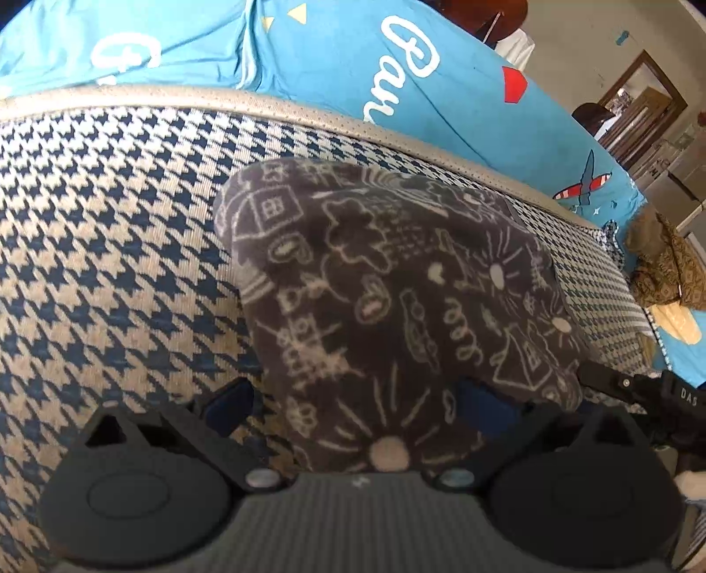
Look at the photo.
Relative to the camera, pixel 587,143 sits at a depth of 446 mm.
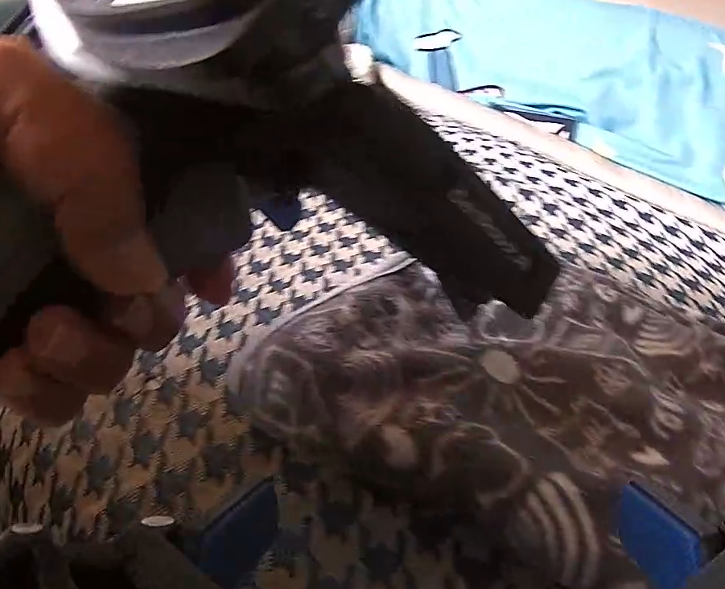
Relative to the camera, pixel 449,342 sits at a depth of 230 mm.
